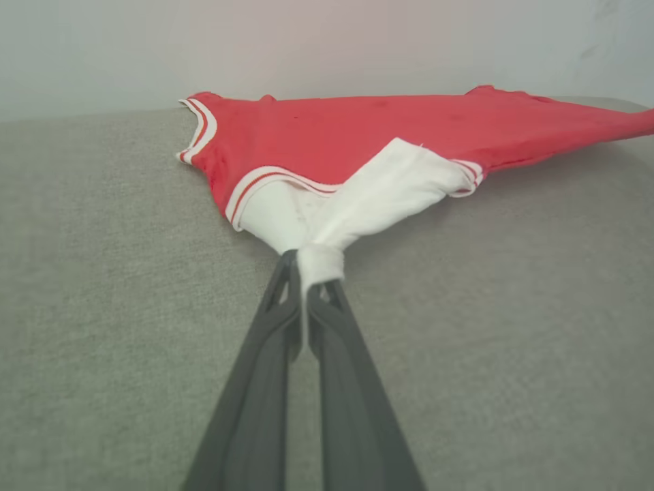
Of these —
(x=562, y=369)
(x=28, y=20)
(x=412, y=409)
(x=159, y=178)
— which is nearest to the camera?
(x=412, y=409)

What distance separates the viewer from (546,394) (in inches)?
6.41

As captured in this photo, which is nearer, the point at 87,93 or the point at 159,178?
the point at 159,178

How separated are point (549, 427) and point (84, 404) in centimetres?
20.3

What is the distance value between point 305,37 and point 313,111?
9.22 inches

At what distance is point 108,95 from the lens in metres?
0.439

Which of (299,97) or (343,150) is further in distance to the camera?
(299,97)

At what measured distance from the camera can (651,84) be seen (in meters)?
0.808

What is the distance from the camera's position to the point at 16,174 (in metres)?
0.219

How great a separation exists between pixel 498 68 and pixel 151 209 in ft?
2.213

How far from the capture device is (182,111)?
0.301 metres

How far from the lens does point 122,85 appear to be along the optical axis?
1.428ft

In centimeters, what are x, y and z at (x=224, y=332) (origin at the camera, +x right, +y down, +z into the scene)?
(-4.9, 4.1, 16.0)

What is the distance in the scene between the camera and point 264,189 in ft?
0.558

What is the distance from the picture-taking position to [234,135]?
262 mm

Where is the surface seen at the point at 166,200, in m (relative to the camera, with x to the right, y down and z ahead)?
(-0.104, -0.029, 0.213)

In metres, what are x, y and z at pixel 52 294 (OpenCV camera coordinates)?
(-0.137, 0.024, 0.161)

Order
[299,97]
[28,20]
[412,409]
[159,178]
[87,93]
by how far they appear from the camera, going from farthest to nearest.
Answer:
[299,97] > [87,93] > [28,20] > [159,178] > [412,409]

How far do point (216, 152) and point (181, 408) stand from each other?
0.173 metres

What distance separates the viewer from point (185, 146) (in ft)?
0.851

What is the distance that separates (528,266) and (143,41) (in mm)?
493

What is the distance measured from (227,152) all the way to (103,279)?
0.119 metres

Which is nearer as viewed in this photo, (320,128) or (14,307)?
(14,307)
